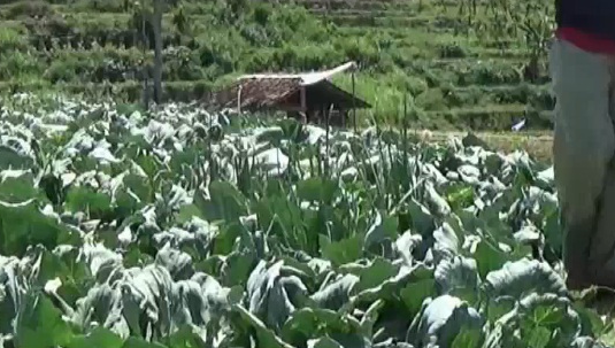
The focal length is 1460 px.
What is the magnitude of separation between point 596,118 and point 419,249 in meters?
0.86

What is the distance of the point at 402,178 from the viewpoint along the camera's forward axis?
249 inches

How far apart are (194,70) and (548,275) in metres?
31.4

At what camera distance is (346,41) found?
123 ft

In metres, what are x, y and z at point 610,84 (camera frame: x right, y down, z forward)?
(1.16, -0.34, 5.52)

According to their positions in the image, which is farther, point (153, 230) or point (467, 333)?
point (153, 230)

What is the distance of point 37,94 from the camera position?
23.0m

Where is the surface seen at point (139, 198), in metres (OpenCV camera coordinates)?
(-0.71, 0.10, 6.27)

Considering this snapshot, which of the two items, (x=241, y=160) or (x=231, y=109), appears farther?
(x=231, y=109)

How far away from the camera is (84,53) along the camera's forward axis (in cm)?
3514

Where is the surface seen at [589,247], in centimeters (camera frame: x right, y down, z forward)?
(111, 29, 572)

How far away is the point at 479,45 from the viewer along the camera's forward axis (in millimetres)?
39213

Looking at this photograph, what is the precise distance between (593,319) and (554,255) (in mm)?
1705

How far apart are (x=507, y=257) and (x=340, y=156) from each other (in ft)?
11.1

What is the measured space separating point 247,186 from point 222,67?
30.0 m

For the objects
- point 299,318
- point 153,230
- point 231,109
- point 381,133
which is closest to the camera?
point 299,318

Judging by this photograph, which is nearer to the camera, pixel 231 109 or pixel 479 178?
pixel 479 178

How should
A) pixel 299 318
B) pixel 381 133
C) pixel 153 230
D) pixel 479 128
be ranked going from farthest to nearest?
pixel 479 128 > pixel 381 133 > pixel 153 230 > pixel 299 318

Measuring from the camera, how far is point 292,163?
7.16 metres

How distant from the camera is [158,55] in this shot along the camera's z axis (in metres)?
22.9

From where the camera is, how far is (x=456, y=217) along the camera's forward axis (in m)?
5.63

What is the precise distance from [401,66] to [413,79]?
1.56 metres

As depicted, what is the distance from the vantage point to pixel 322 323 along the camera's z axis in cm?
374
